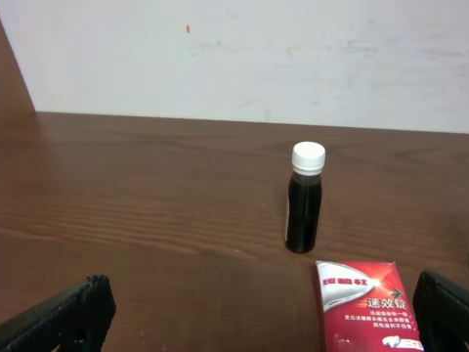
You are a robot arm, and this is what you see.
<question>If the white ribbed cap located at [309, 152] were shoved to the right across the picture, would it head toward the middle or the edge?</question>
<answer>The edge</answer>
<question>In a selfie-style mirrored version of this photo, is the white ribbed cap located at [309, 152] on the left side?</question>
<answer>Yes</answer>
